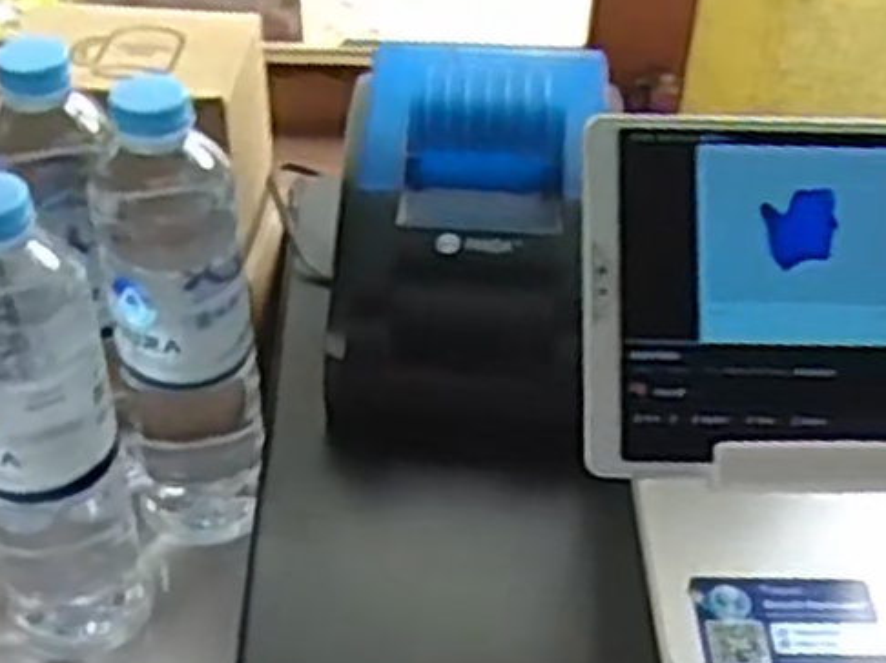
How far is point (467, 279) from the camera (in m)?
0.546
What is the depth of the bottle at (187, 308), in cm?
61.9
